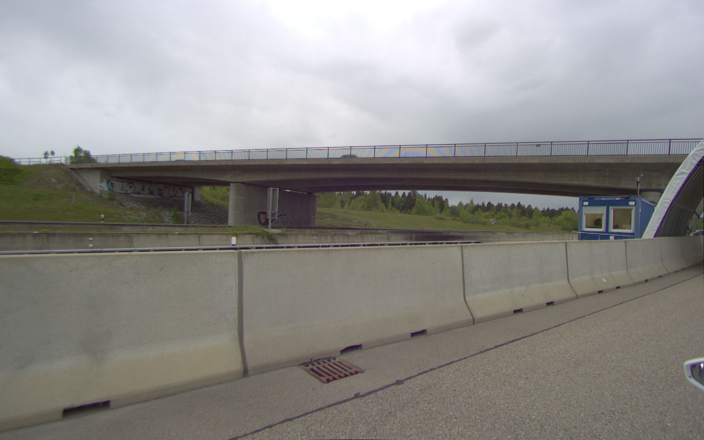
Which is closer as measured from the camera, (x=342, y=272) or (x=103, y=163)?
(x=342, y=272)

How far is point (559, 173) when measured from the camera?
30.4 meters

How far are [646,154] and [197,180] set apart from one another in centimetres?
5191

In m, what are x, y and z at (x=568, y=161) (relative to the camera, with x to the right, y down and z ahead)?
(16.78, -4.62, 28.31)

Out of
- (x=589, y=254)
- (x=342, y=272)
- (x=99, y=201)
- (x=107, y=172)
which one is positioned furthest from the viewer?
(x=107, y=172)

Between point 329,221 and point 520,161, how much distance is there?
3824cm

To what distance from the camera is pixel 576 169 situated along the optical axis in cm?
2990

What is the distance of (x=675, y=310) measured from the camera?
6.49 m

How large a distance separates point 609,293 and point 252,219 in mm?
40980

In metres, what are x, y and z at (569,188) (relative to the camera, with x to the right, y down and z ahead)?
(20.58, -3.17, 34.53)

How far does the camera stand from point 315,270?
13.4 ft

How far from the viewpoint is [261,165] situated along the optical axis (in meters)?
40.3

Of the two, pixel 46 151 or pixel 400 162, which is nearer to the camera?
pixel 400 162

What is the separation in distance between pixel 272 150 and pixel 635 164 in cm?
3286

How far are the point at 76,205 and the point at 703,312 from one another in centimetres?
4986

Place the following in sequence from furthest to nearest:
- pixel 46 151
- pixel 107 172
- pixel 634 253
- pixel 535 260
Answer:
pixel 46 151 > pixel 107 172 > pixel 634 253 > pixel 535 260

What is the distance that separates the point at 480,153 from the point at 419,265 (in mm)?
28250

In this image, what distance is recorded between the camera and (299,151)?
37988 mm

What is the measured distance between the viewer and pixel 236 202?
1700 inches

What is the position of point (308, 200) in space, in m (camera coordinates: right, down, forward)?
(-6.45, -3.09, 50.82)

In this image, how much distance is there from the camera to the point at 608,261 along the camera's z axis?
9108mm

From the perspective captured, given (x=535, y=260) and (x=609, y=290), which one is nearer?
(x=535, y=260)

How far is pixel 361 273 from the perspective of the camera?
449 centimetres
